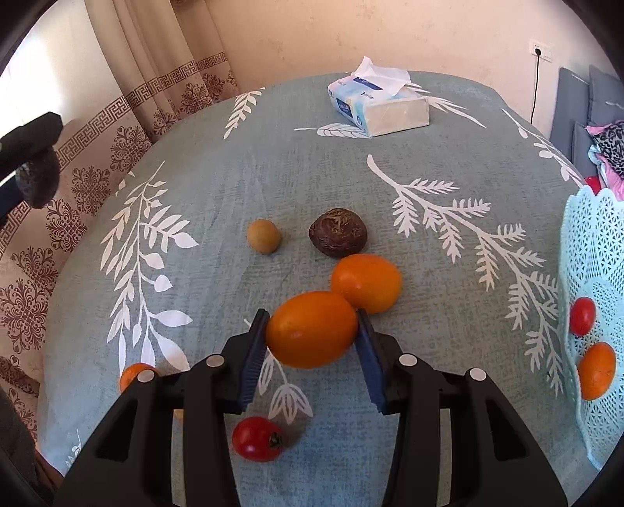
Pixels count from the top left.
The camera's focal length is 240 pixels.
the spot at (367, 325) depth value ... 102 mm
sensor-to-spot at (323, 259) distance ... 175 mm
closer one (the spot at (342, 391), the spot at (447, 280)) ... the spot at (342, 391)
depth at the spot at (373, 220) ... 184 mm
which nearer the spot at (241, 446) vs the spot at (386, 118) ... the spot at (241, 446)
